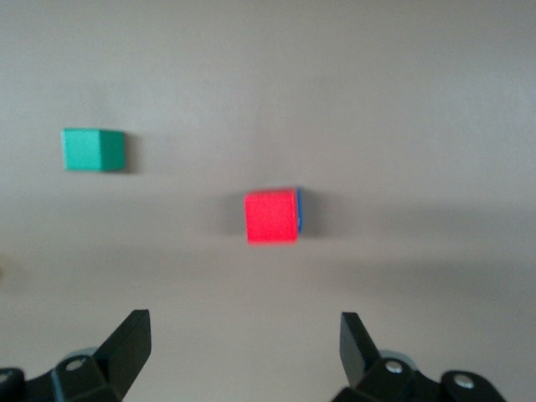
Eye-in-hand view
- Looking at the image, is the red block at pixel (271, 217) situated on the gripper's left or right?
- Right.
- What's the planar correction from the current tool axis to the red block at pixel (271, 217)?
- Right: 0.5in and up: 1.1in.
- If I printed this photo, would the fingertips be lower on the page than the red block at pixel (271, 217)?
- Yes.
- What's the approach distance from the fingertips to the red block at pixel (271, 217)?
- About 6.2in.
